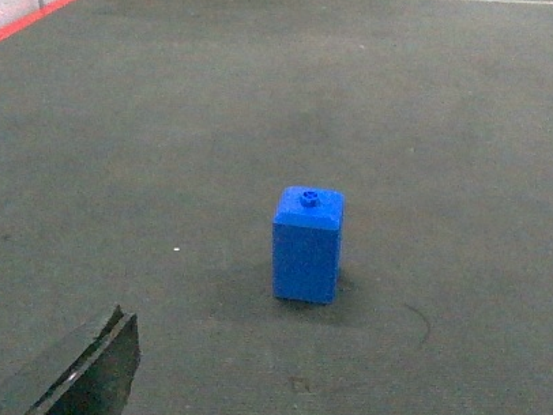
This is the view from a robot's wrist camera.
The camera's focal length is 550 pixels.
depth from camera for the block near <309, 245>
approx. 14.8 inches
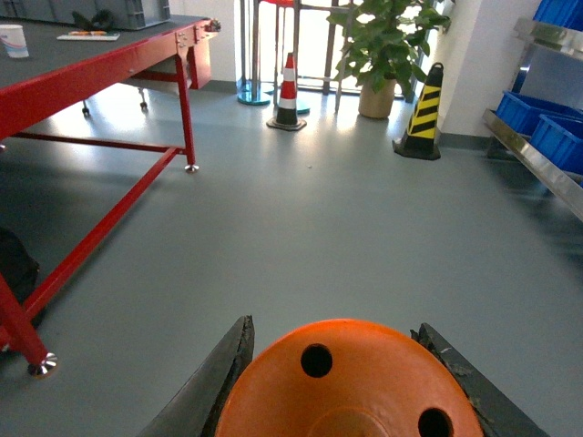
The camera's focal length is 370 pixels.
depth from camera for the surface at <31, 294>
approx. 48.3 inches
